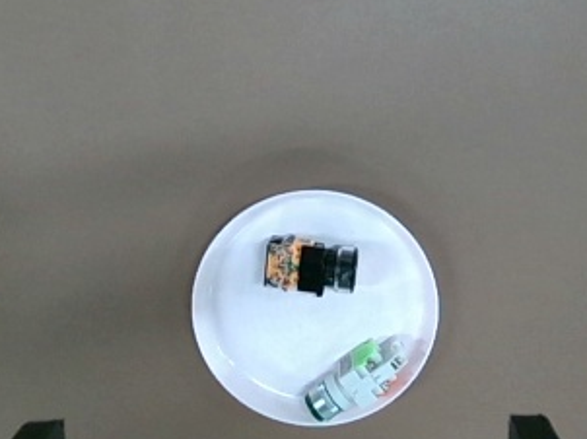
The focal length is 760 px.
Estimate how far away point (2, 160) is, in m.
0.563
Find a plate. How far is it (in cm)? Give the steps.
Location: (269, 340)
Edge pixels: (193, 308), (438, 308)
Span in the image = 438 - 193 = 245 px
True span ≈ 18.4 cm
Distance = focal length × true span / span in the image = 760 × 18.4 / 245 = 57.1 cm
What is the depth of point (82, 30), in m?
0.548
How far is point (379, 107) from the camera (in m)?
0.556
